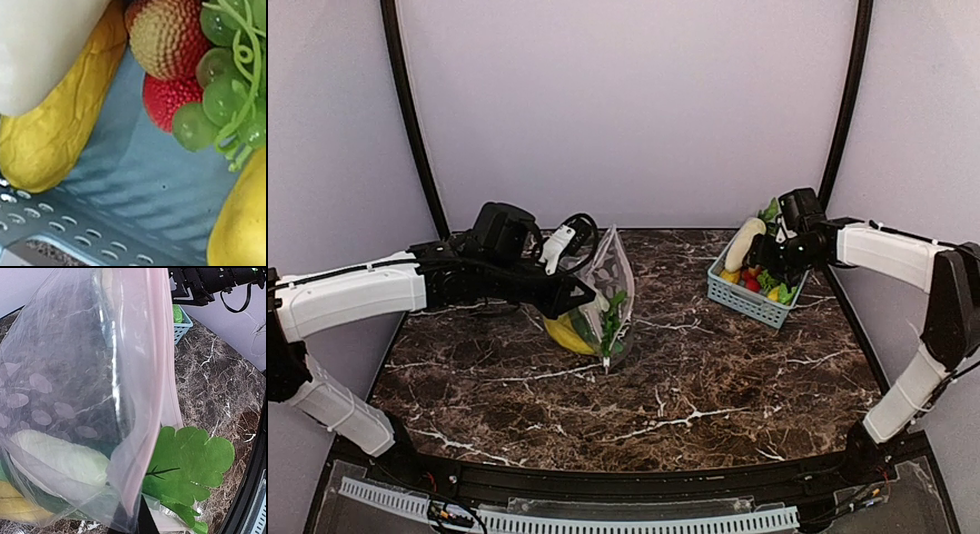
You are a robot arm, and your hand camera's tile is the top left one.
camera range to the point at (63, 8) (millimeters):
145
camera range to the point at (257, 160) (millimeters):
177
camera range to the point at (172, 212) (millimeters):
222
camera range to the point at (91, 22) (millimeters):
160
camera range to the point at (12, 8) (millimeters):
143
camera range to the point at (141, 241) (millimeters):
222
